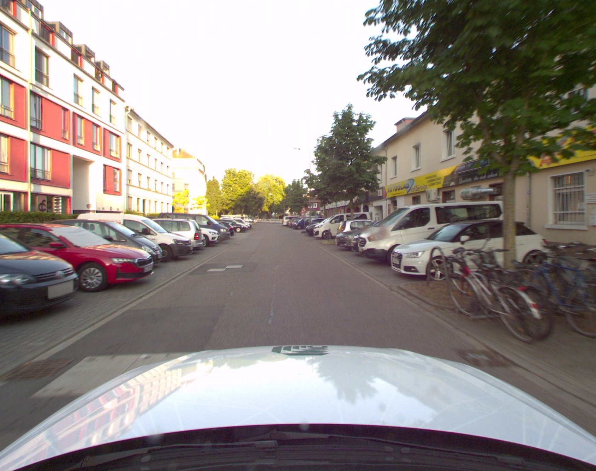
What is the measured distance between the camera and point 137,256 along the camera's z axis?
27.0 ft

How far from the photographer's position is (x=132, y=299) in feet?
23.1

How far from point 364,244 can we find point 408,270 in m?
2.72

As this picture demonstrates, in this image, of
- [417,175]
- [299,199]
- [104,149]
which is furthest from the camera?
[299,199]

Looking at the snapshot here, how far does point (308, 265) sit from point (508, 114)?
7482mm

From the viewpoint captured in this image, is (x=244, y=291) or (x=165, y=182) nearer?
(x=244, y=291)

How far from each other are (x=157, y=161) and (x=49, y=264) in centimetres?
4827

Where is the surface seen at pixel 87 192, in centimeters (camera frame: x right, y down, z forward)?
(-1942, -390, 3113)

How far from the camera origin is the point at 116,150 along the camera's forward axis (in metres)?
36.1

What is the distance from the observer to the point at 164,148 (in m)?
53.2

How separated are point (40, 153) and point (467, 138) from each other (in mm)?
28216

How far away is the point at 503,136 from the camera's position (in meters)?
6.98

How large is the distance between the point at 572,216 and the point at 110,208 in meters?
36.2

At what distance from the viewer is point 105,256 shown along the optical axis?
7637mm

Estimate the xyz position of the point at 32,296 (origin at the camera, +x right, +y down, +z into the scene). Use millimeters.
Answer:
(-4081, 914, 5289)

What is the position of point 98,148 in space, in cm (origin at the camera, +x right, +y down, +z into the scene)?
(-1892, -815, 3187)

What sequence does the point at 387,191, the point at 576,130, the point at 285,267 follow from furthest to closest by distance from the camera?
the point at 387,191
the point at 285,267
the point at 576,130

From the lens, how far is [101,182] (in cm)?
3239

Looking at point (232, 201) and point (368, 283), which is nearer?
point (368, 283)

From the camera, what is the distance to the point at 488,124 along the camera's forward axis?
6.88 metres

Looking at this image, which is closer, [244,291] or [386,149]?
[244,291]

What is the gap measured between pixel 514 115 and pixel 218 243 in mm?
17156

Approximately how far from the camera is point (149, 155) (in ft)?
151
